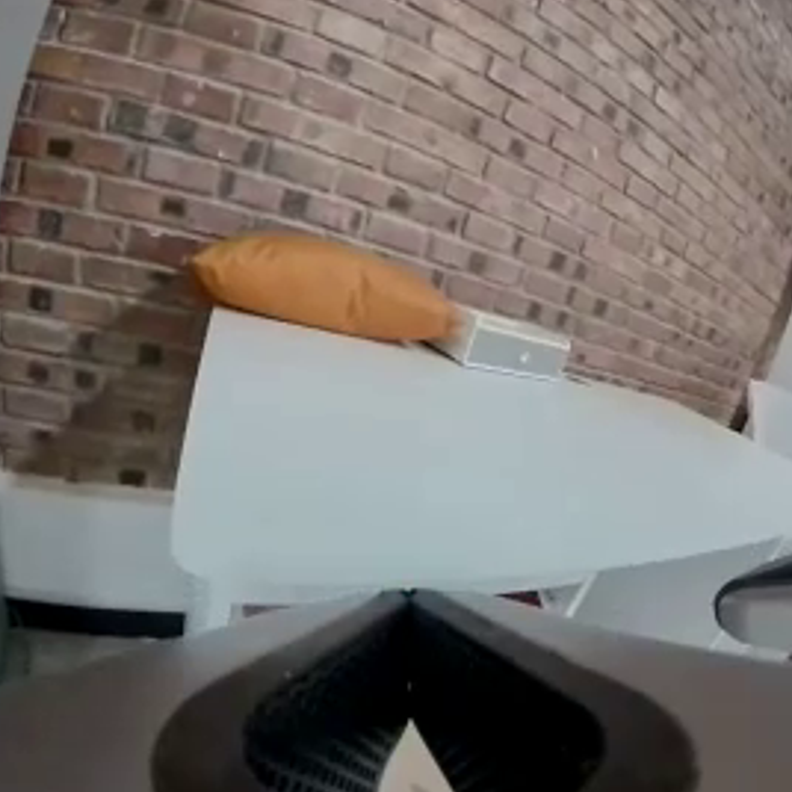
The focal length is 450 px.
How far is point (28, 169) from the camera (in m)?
0.50
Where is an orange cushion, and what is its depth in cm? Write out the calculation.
Position in the image: (291, 276)
Endpoints: (195, 255), (454, 312)
Size in pixels = √((454 - 195)² + (312 - 255)²) = 265 px
Physical size ≈ 36.2 cm
Distance = focal length · physical size / size in pixels = 450 · 36.2 / 265 = 61.5 cm
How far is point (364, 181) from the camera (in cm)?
71.9
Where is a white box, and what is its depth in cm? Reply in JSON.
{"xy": [500, 344], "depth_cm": 72.8}
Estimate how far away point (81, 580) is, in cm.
71.4
